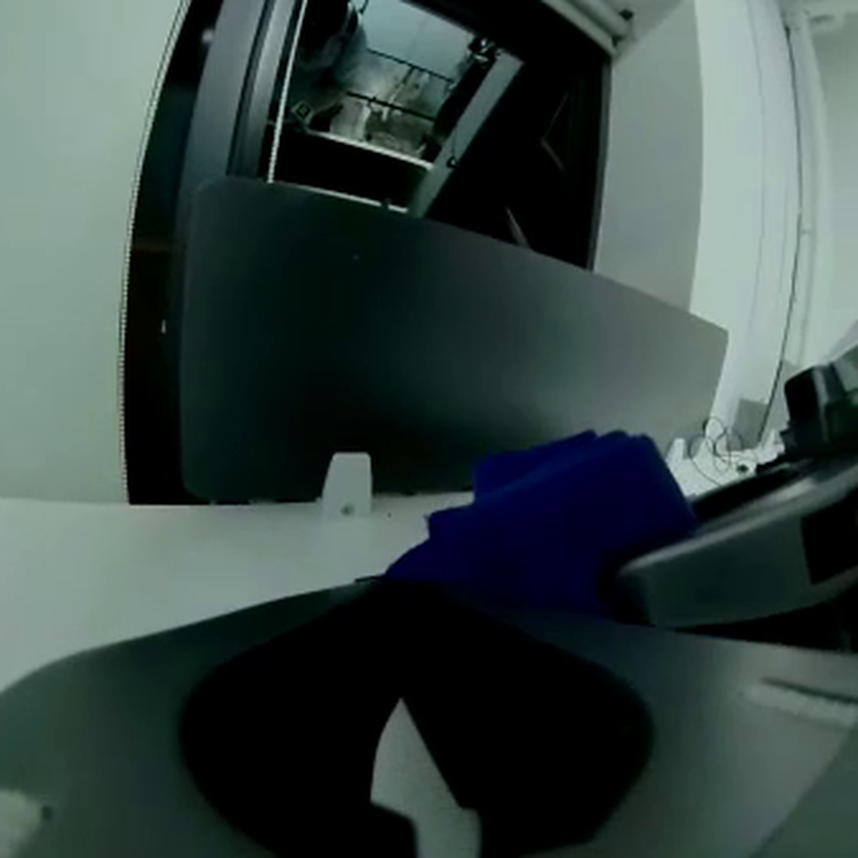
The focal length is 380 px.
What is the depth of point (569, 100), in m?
0.763
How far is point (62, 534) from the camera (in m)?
0.212
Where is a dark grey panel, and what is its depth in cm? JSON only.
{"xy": [435, 361], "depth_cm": 32.2}
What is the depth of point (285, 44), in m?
0.447
